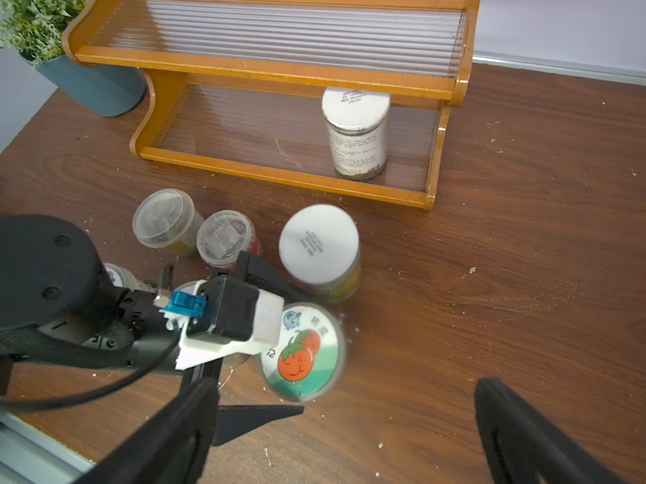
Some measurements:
(1) Say whether the white-lidded jar at (320, 244) is left of the gripper.
Solution: yes
(2) Estimate the straight-line distance from the gripper tips to the persimmon-picture jar at (302, 352). Give it in centimeters. A rough figure will do.
Solution: About 18 cm.
(3) Let me know the depth of the white-lidded jar at (320, 244). Give it in centimeters. A rough figure will do.
Solution: Looks like 30 cm.
